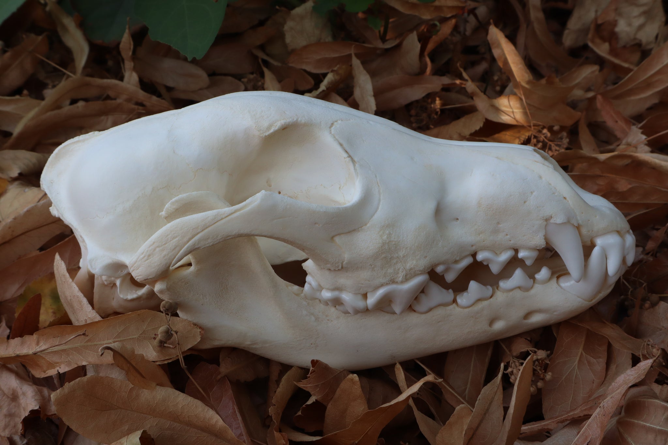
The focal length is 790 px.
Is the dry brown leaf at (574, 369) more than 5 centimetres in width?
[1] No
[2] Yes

[1]

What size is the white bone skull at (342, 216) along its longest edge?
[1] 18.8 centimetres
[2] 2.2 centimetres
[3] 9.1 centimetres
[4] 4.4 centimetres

[1]

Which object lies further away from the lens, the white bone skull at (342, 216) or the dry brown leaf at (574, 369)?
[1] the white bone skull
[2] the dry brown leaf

[2]

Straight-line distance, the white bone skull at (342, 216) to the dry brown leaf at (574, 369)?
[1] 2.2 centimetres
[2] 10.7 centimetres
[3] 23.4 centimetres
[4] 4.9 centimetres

[2]

